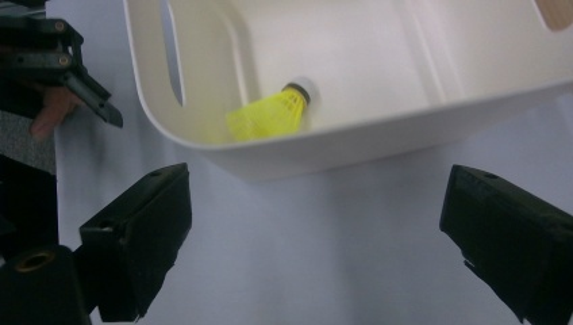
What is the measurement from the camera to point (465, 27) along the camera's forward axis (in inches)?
10.59

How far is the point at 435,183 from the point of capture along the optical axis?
0.265 m

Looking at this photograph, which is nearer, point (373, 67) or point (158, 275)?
point (158, 275)

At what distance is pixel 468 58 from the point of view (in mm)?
270

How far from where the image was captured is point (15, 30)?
18.2cm

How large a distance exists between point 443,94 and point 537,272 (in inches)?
9.89

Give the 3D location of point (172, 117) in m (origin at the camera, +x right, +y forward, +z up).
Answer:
(-0.060, 0.155, 0.024)

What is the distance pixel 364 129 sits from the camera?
0.448 ft

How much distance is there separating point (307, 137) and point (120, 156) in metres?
0.225

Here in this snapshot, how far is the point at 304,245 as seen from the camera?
25.8 cm

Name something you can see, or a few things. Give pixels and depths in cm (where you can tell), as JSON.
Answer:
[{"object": "white bin", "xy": [352, 145]}, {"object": "yellow shuttlecock", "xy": [270, 113], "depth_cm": 24.8}]

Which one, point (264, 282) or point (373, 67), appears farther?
point (373, 67)

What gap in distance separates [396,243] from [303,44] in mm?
209

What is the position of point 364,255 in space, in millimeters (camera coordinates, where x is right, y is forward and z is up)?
(68, 254, -81)

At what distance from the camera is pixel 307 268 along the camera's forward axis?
0.833 ft

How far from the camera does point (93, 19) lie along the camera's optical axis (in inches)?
12.30

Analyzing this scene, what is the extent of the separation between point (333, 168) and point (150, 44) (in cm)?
17.7

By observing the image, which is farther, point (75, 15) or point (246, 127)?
point (75, 15)
